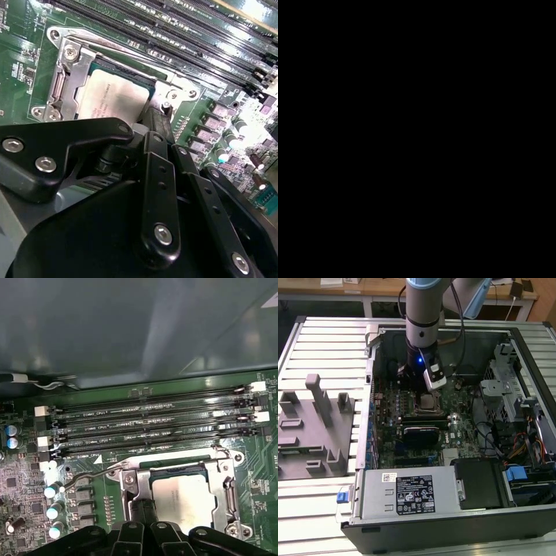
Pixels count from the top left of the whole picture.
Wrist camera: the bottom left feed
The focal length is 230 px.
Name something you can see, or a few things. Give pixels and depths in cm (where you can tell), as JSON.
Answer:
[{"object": "socket", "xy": [227, 478], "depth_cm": 16.8}, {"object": "thin wire lever", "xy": [97, 474]}, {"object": "cpu", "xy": [184, 495], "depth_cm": 16.4}, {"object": "grey case wall", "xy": [119, 325], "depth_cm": 7.8}]

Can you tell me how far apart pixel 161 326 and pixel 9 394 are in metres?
0.127

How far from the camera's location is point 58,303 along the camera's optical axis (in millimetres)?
61

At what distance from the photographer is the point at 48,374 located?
134 millimetres

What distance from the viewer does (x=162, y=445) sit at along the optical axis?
6.73 inches

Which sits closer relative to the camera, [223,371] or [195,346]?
[195,346]

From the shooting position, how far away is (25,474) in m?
0.167

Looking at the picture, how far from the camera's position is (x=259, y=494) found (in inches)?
6.89

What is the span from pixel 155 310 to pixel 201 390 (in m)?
0.112

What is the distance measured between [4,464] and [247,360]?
0.185m

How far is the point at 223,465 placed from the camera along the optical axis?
0.553 ft

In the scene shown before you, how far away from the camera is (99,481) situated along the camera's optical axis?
0.556 ft

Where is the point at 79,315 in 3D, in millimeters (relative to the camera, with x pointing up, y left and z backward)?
(31, 18, -68)

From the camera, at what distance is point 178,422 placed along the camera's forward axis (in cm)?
17.2

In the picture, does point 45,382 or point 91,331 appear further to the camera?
point 45,382

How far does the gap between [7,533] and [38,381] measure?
0.378 ft

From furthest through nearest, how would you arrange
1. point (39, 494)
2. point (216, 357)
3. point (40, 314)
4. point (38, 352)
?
point (39, 494) → point (216, 357) → point (38, 352) → point (40, 314)

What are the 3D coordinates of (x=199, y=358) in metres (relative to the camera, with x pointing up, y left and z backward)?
(0.033, -0.034, -0.130)
